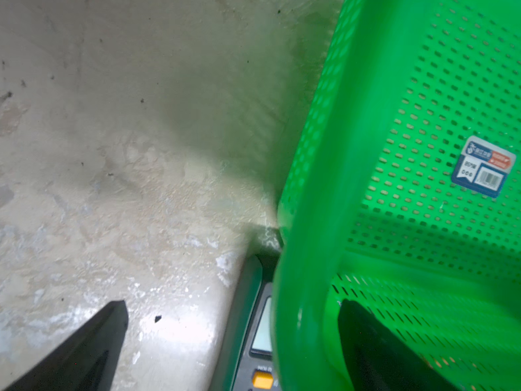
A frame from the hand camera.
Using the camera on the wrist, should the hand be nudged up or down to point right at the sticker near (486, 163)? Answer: up
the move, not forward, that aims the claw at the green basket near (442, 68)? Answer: right: 149 mm / up: 86 mm
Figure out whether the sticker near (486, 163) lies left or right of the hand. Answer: right
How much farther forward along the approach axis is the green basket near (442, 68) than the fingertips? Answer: 114 mm
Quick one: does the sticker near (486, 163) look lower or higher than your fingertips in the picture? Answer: higher
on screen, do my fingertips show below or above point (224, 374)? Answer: above
